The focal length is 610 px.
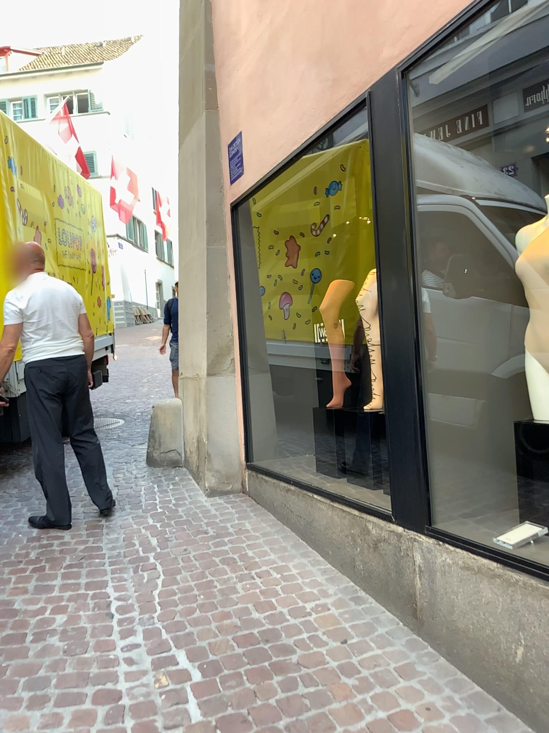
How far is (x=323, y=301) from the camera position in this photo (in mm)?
3596

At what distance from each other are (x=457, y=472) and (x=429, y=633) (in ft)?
2.06

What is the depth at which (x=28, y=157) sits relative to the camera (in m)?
4.89

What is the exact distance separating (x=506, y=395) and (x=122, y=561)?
6.74ft

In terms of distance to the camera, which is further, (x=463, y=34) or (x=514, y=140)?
(x=514, y=140)

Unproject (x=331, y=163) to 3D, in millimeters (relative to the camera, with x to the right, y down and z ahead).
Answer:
(321, -1149, 3486)

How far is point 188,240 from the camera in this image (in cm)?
441

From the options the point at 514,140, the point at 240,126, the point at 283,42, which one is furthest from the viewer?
the point at 240,126

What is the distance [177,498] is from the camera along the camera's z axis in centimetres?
408

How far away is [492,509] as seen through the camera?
8.11ft

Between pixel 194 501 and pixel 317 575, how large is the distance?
1.32 m

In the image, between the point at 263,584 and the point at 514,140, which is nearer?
the point at 514,140

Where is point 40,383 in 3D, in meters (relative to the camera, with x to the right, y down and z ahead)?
(-1.38, 0.11, 3.57)

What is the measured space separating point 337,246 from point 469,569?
2374 millimetres

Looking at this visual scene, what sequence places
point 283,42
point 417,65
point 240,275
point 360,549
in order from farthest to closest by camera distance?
point 240,275 > point 283,42 > point 360,549 > point 417,65

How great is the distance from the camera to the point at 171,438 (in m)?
4.72

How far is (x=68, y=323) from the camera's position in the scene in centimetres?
362

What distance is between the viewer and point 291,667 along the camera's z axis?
2234 millimetres

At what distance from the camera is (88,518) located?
374 cm

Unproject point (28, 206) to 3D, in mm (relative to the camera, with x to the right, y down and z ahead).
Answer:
(-1950, -1247, 4809)

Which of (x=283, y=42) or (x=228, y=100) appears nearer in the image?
(x=283, y=42)

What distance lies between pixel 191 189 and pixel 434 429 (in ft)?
8.93

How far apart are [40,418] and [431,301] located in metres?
2.40
